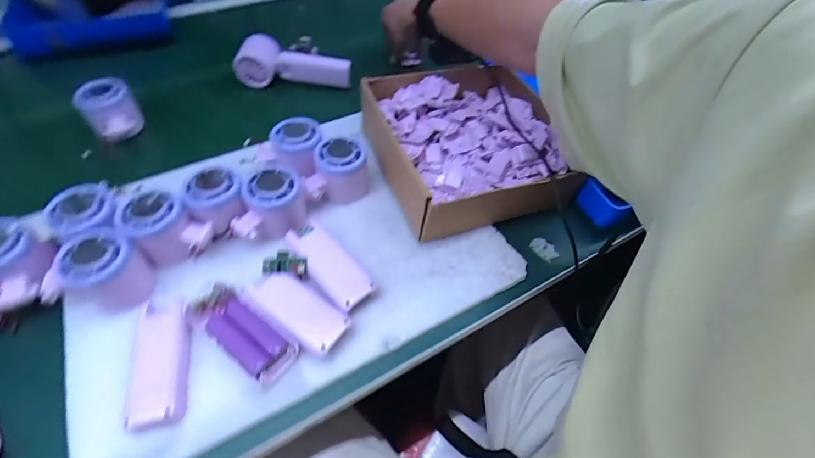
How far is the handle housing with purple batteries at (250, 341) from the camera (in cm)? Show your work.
Edges: (201, 297), (285, 371)
True size ≈ 9.6 cm
Size in pixels = √((285 − 201)² + (371 − 297)²) = 112 px
Focal length ≈ 390 px
Depth = focal length × true size ÷ size in pixels = 390 × 9.6 ÷ 112 = 33.4 cm
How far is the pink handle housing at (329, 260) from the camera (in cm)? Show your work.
Edges: (291, 229), (359, 302)
True size ≈ 9.6 cm
Size in pixels = √((359 − 291)² + (302 − 229)²) = 100 px
Depth = focal length × true size ÷ size in pixels = 390 × 9.6 ÷ 100 = 37.4 cm
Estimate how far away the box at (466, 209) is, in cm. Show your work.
Edges: (376, 159), (547, 112)
True size ≈ 21.3 cm
Size in pixels = √((547 − 376)² + (159 − 112)²) = 177 px
Depth = focal length × true size ÷ size in pixels = 390 × 21.3 ÷ 177 = 46.9 cm
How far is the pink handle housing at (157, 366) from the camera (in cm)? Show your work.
Edges: (150, 302), (140, 430)
True size ≈ 10.5 cm
Size in pixels = √((150 − 140)² + (430 − 302)²) = 128 px
Depth = focal length × true size ÷ size in pixels = 390 × 10.5 ÷ 128 = 32.0 cm
